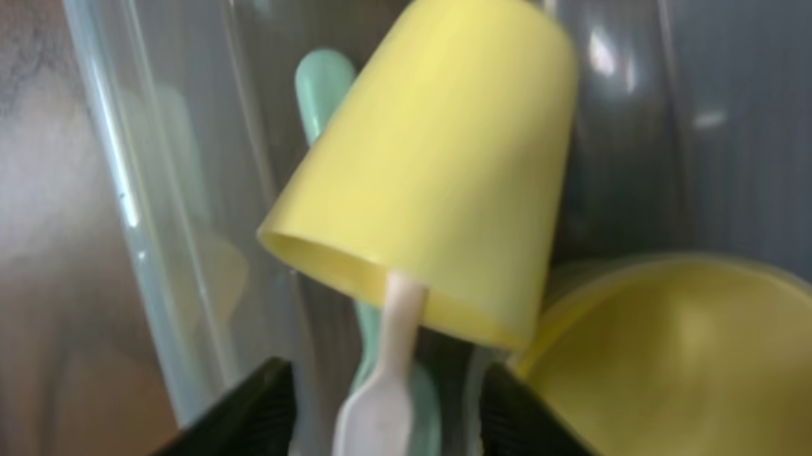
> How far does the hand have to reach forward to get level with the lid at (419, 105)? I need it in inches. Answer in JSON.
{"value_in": null}
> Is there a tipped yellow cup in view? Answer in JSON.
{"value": true}
